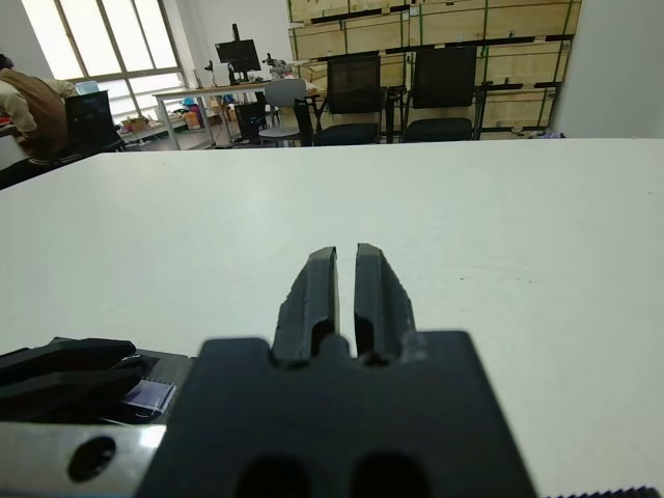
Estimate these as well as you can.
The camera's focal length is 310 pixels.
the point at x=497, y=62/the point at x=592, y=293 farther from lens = the point at x=497, y=62
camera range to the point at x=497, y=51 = 7.6ft
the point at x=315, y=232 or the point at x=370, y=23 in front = the point at x=315, y=232
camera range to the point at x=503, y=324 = 0.6ft
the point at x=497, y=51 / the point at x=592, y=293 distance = 9.4ft
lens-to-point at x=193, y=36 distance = 13.0ft
